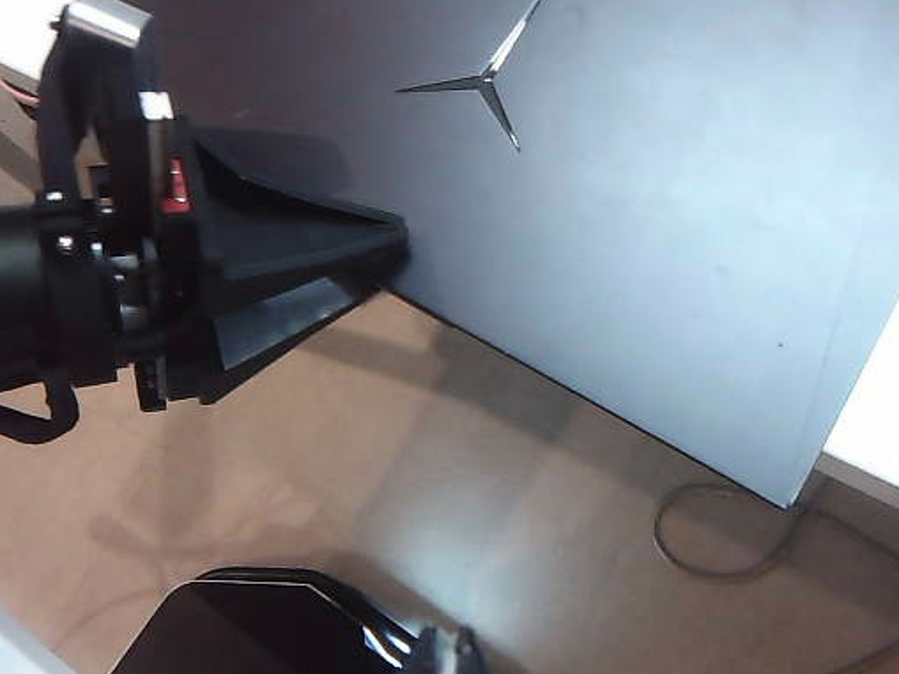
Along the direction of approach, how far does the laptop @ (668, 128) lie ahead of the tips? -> 24.9 centimeters.
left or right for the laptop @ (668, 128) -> Right.
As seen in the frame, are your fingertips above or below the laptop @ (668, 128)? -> Below.
